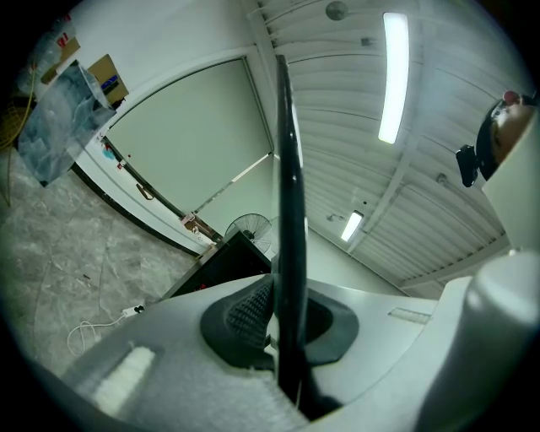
If you measured from the camera, how much farther would the surface at (343,234) be than the surface at (164,173)? Roughly is fine. 118 centimeters
Please determine whether the surface at (215,225) is closer to the camera than the surface at (341,278). yes
From the camera's point of view, is the surface at (167,209) more than 400 centimeters away? no
Compute the depth of the surface at (360,274) in camera coordinates. Roughly is fine. 296 centimeters
Estimate how far from the lens the surface at (218,167) is. Roughly is fine. 190 centimeters
For the log: distance between the surface at (218,167) and the surface at (360,274)? Roughly is fine. 432 centimeters
